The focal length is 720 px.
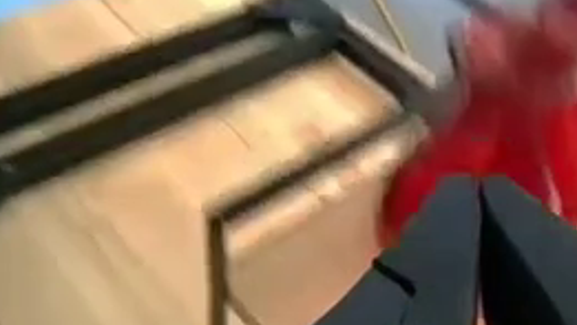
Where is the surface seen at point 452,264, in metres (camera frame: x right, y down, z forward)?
(0.017, 0.010, 0.074)

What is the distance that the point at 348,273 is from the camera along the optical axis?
27.4 centimetres

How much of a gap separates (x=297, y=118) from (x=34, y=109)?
0.180 meters

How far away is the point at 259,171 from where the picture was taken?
50.7 centimetres

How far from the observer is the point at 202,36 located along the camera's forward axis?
58.8 cm

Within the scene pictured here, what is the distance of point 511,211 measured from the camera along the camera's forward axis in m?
0.087

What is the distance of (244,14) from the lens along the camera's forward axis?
608mm

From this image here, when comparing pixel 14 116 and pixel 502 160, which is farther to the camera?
pixel 14 116

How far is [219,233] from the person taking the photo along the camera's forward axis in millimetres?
251

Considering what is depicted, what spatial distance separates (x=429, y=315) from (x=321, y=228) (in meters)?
0.225

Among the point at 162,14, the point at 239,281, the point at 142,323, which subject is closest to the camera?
the point at 239,281

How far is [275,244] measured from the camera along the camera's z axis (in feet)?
0.927

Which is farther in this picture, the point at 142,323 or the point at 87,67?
the point at 87,67

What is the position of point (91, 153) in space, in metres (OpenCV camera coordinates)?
(-0.128, -0.008, 0.508)

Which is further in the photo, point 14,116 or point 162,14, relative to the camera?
point 162,14

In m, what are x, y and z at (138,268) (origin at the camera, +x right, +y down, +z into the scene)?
(-0.085, 0.061, 0.452)

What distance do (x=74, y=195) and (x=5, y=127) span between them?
0.071m

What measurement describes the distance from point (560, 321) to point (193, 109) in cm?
48.7

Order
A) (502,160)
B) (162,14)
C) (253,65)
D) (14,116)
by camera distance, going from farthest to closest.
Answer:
(162,14) → (253,65) → (14,116) → (502,160)

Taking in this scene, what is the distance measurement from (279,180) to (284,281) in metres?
0.039

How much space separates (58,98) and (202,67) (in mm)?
104

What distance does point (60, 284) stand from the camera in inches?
17.45

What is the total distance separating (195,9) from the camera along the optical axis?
62.9 centimetres
